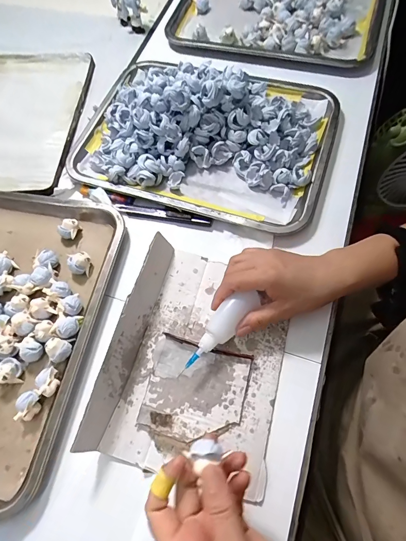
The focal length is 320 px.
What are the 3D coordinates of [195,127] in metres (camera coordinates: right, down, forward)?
(-0.010, -0.192, 0.430)

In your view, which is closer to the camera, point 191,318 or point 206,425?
point 206,425

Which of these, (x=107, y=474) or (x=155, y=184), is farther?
(x=155, y=184)

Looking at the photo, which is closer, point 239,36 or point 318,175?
point 318,175

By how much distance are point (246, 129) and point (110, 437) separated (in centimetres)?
39.7

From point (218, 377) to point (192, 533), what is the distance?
0.136 meters

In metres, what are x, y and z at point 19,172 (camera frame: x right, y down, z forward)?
(-0.268, -0.143, 0.469)

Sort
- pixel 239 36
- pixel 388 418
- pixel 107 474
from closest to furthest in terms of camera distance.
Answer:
pixel 388 418
pixel 107 474
pixel 239 36

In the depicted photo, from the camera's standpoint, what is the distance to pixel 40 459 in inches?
11.88

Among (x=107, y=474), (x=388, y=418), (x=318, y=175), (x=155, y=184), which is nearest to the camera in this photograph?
(x=388, y=418)

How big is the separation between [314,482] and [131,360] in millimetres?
266

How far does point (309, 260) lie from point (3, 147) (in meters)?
0.482

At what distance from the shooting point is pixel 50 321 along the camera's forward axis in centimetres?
35.6

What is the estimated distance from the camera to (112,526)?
0.992 ft

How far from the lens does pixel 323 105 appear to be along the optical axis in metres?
0.435

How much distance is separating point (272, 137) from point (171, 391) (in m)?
0.337

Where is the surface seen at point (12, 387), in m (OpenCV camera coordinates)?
(-0.207, 0.127, 0.348)

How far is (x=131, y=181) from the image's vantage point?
0.435m

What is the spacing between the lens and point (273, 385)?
1.095ft

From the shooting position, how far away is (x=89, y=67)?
53.3 cm

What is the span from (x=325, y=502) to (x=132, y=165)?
0.480 meters

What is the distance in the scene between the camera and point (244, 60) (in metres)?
0.480

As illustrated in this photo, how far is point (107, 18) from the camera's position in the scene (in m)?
0.596
